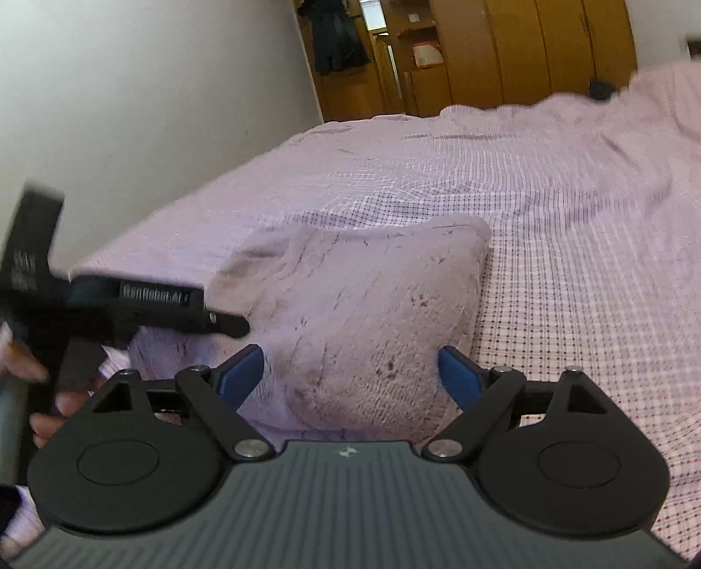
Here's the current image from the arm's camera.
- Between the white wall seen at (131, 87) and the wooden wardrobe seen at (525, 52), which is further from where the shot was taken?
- The wooden wardrobe.
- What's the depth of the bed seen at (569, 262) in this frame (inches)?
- 11 in.
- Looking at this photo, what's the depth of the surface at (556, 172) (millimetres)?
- 482 mm.
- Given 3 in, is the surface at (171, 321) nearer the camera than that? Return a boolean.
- False
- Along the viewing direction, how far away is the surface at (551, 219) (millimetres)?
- 355 mm.
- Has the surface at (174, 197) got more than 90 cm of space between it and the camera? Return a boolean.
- True
